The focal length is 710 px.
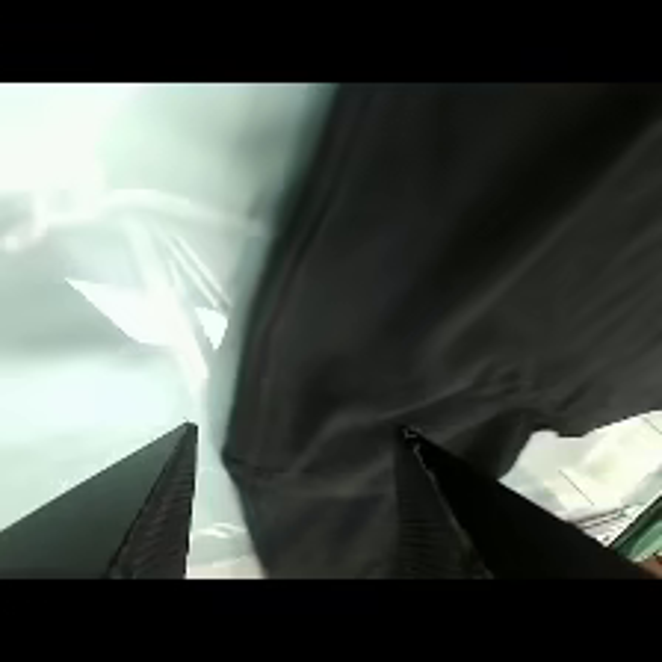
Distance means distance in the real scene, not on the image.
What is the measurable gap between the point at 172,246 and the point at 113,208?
19 millimetres

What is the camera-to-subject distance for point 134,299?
16.6 cm

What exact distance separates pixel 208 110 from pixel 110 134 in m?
0.02

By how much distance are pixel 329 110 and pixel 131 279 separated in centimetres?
5.8

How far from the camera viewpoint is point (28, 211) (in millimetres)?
135

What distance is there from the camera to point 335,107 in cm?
15.9

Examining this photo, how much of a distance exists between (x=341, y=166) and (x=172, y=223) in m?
0.04

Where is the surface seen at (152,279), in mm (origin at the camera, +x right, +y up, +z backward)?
(-36, 15, -164)

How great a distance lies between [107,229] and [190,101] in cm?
3.1

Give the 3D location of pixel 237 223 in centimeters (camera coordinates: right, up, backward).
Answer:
(-1.7, 2.8, -16.7)

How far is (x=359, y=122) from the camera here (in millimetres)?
166

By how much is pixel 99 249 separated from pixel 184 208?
2.0 cm

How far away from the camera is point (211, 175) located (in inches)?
6.01

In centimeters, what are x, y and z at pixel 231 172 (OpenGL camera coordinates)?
(-1.7, 3.7, -15.5)

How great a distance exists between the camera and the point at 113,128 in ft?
0.43

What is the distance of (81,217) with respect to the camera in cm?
14.2

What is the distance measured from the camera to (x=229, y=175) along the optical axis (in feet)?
0.51

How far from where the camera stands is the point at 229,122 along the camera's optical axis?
5.73 inches
